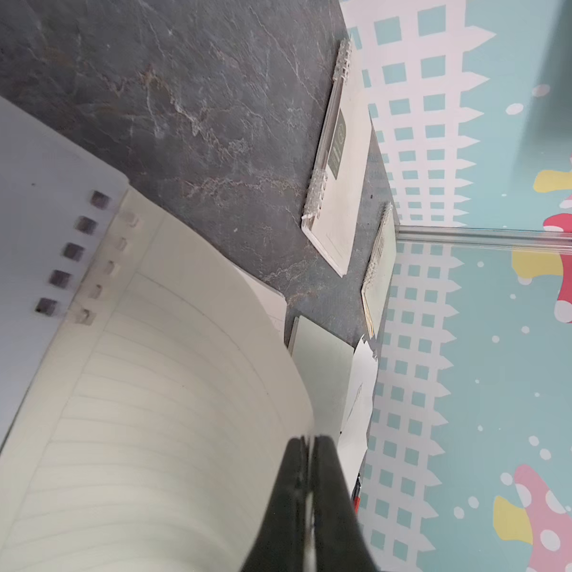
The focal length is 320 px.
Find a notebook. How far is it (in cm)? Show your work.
Position in the image: (337, 177)
Endpoints: (322, 256), (358, 64)
Apparent size = √((358 − 322)² + (256 − 64)²) = 195 px
True size ≈ 21.4 cm
Depth = focal length × true size ÷ apparent size = 320 × 21.4 ÷ 195 = 35.1 cm
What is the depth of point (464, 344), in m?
0.762
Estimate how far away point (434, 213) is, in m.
0.775
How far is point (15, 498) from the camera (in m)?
0.120
